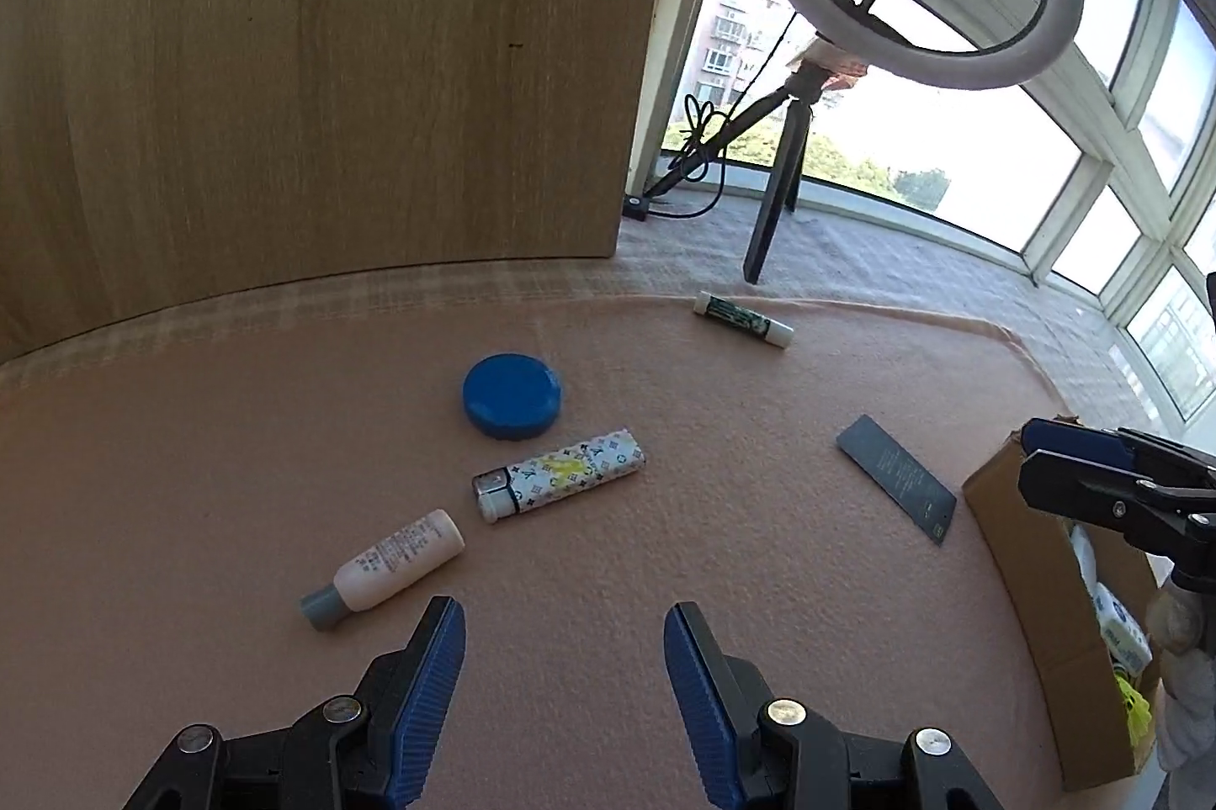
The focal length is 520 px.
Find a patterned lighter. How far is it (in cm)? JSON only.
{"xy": [560, 474], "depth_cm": 23.6}
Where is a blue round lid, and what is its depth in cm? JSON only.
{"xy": [512, 394], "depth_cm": 25.6}
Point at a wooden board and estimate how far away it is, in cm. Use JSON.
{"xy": [294, 111], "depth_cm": 21.8}
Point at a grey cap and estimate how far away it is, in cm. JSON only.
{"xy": [326, 606], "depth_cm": 18.1}
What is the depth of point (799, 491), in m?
0.265
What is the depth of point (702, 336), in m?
0.321
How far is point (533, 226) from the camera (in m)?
0.324
